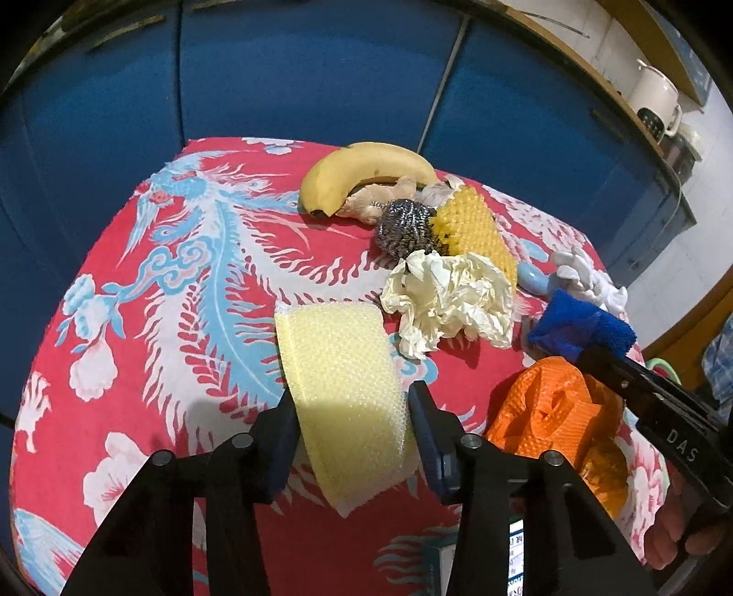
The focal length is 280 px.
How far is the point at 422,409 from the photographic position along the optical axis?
0.323 ft

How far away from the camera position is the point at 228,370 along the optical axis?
0.414 ft

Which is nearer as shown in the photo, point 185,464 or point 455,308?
point 185,464

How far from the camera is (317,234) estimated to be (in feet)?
0.62

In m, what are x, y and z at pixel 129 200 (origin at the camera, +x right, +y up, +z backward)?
(-0.212, 0.104, -0.180)

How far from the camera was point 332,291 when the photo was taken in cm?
16.5

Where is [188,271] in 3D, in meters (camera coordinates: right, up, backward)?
(-0.108, 0.027, -0.153)

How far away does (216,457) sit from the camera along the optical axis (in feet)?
0.22

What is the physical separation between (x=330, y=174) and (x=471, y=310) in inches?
5.38

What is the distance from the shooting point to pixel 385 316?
6.38 inches

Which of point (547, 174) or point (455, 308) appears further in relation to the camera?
point (547, 174)

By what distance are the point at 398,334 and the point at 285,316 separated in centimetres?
6.5

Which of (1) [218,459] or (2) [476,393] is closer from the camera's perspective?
(1) [218,459]

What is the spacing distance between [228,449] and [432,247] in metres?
0.14

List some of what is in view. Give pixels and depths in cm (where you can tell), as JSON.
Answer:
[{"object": "yellow foam net", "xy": [477, 229]}, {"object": "cluttered red floral tablecloth", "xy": [151, 367], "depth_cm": 11.6}, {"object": "banana", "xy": [358, 172], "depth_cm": 20.9}, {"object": "steel scourer", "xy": [406, 227], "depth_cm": 15.7}, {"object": "crumpled white tissue", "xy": [449, 298], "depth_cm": 13.2}, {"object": "pale yellow sponge", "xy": [344, 381], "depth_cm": 11.2}]

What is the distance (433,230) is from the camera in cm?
15.3

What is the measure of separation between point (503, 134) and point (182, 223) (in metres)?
0.48

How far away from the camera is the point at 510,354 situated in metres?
0.17
